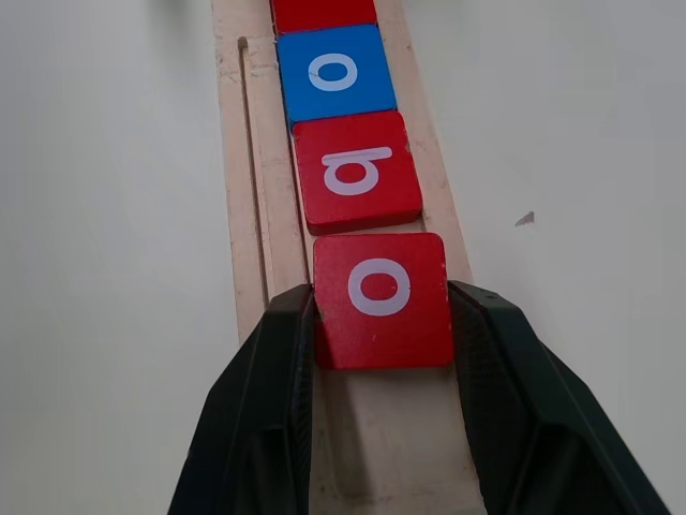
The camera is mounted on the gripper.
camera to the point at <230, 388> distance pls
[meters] approximately 0.063 m
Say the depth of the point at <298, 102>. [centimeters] approximately 10.8 cm
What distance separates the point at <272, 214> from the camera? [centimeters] approximately 10.4 cm
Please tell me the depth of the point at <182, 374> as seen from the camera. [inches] approximately 3.9 in
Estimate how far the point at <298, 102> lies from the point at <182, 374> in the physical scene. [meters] approximately 0.073 m
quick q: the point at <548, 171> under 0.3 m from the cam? yes
